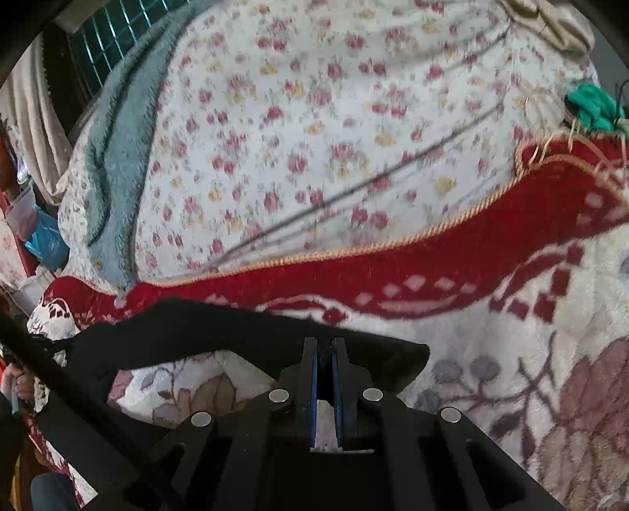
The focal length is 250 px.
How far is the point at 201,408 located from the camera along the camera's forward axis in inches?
6.80

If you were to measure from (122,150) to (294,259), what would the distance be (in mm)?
465

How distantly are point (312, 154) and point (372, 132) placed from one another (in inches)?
3.42

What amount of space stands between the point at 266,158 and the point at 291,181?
0.057 m

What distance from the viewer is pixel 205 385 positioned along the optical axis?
19.1 cm

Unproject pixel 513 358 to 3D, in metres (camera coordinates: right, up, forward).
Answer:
(0.162, -0.078, 0.143)

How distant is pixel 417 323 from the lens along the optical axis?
0.201 m

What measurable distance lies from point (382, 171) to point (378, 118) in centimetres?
8.2

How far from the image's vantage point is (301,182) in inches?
12.91

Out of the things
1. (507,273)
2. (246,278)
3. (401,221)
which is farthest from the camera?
(246,278)

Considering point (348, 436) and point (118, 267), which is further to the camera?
point (118, 267)

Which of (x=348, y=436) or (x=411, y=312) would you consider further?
(x=411, y=312)

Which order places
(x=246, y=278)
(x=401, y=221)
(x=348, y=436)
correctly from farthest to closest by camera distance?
(x=246, y=278)
(x=401, y=221)
(x=348, y=436)

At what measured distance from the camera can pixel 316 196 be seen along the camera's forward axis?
318 mm

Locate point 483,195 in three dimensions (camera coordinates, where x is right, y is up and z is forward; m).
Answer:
(0.215, 0.084, 0.264)

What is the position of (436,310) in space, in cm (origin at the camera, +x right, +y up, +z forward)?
(11.2, -4.8, 20.7)

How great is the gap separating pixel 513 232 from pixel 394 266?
151 mm

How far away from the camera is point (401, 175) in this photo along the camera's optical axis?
0.953ft

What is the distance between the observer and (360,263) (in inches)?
12.24

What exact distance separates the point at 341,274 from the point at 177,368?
0.221m

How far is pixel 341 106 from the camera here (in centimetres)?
31.7

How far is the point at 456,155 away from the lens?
26.4 cm

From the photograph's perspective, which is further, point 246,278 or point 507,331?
point 246,278
